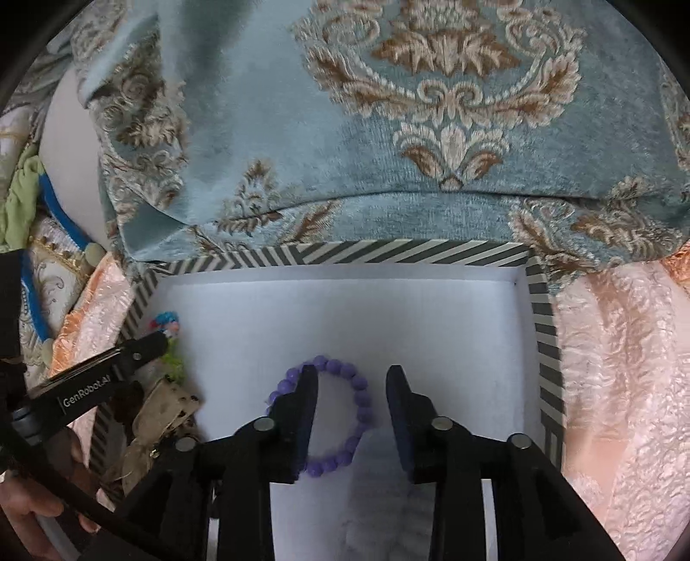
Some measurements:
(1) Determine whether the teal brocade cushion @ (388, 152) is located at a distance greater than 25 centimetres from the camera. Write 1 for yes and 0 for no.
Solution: 0
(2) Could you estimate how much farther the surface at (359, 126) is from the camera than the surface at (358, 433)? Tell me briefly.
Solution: By about 2.8 centimetres.
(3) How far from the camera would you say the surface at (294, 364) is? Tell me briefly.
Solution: Approximately 16.3 centimetres.
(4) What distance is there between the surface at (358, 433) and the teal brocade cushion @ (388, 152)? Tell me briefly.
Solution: I'd say 18.4 centimetres.
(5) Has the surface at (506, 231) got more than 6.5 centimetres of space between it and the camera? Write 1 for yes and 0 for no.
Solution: 1
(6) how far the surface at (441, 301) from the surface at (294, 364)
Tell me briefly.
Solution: Close to 10.0 centimetres.
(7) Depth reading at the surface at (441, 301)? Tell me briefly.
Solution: 15.7 centimetres, roughly.
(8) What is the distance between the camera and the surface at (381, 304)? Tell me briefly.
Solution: Close to 16.8 centimetres.
